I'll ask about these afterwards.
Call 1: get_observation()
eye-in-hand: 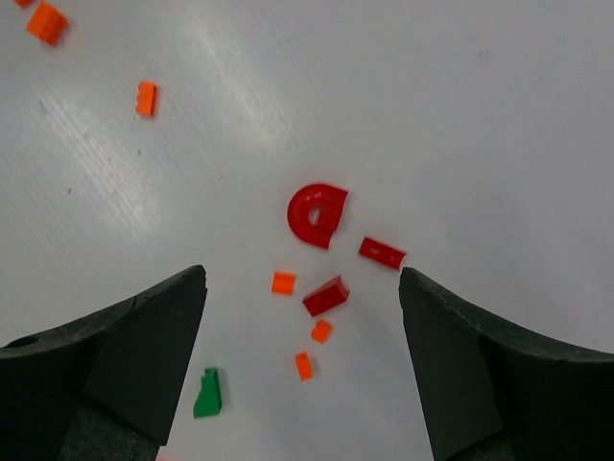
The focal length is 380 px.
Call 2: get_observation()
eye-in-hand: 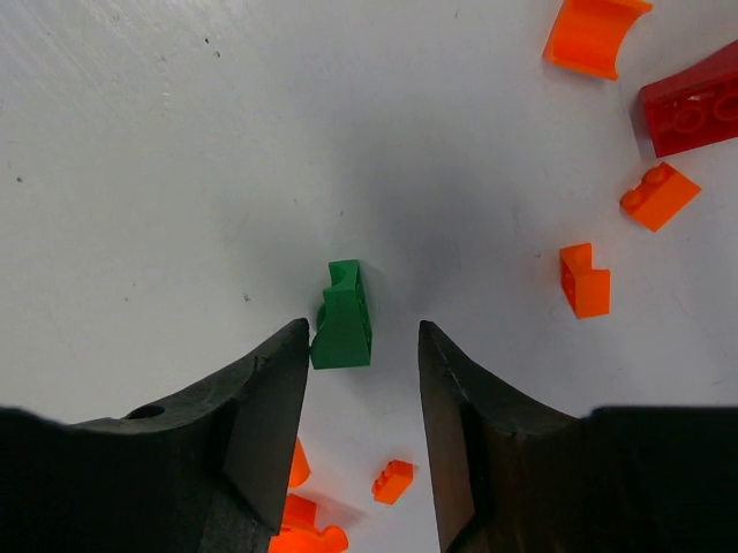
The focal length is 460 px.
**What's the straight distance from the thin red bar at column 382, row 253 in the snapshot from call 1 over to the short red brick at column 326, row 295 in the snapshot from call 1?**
2.1 inches

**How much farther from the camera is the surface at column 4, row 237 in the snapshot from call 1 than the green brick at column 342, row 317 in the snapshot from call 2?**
5.6 inches

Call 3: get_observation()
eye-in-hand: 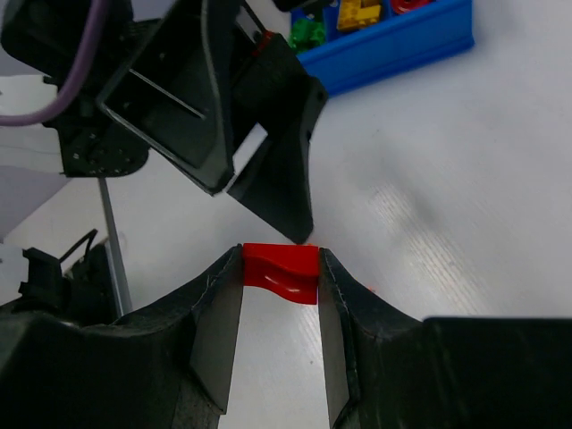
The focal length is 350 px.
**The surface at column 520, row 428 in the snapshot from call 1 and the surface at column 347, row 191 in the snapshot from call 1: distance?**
9.0 inches

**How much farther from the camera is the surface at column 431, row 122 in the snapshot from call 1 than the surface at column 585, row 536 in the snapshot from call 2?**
10.5 inches

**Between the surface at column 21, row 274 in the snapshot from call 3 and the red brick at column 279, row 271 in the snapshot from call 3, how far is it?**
16.9 inches

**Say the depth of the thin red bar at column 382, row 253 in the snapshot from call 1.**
11.5 inches

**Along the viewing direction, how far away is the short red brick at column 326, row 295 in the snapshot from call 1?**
11.4 inches

